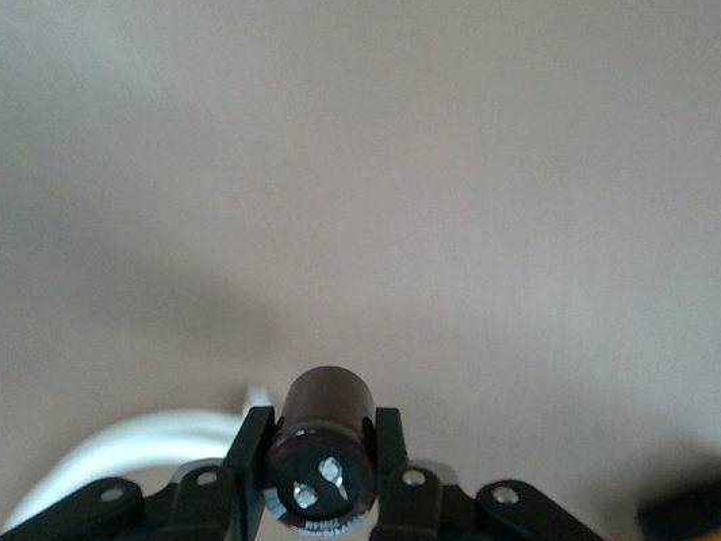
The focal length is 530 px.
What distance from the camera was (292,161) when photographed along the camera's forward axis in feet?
0.752

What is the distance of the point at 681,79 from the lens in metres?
0.239

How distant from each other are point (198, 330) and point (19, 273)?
81mm

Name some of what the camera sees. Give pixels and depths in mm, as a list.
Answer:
- capacitor (326, 417): 139 mm

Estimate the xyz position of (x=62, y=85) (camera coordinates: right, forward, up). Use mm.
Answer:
(-126, 218, 78)

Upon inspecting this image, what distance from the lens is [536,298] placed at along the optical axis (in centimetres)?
24.6

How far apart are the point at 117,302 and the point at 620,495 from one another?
25.8cm

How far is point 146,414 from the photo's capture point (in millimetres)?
237

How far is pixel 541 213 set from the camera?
241 mm

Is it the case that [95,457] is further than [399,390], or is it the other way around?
[399,390]

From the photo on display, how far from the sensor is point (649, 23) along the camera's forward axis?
0.235 meters

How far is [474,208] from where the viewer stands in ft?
0.782

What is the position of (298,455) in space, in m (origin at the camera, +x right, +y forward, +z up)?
(-0.016, 0.132, -0.046)

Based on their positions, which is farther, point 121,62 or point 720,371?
point 720,371

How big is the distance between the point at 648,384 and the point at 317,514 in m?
0.194

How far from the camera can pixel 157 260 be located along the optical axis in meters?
0.230

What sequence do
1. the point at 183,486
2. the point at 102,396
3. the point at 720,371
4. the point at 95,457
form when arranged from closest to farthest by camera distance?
the point at 183,486 < the point at 95,457 < the point at 102,396 < the point at 720,371

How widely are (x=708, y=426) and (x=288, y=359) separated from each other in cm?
20.9
